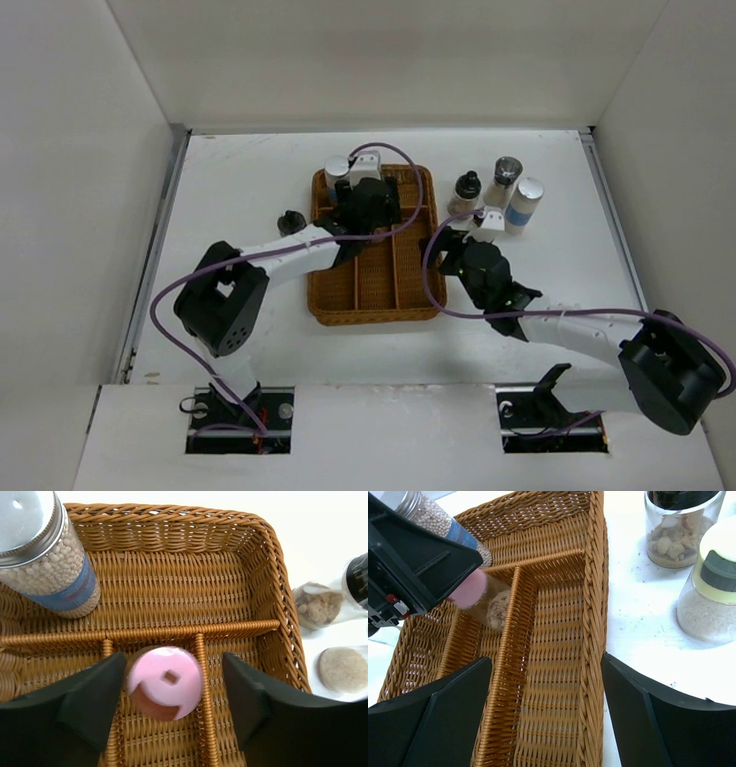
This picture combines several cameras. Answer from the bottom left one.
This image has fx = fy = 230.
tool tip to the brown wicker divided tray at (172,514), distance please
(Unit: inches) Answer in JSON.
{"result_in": 6.2}

